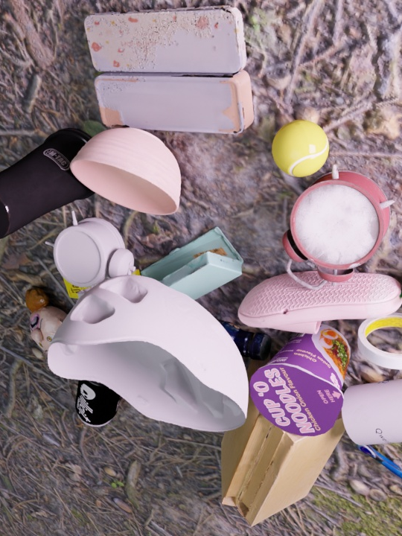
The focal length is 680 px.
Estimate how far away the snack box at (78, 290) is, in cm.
112.4
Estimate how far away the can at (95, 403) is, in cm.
123.8
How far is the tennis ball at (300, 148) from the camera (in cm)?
79.4
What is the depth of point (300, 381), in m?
0.873
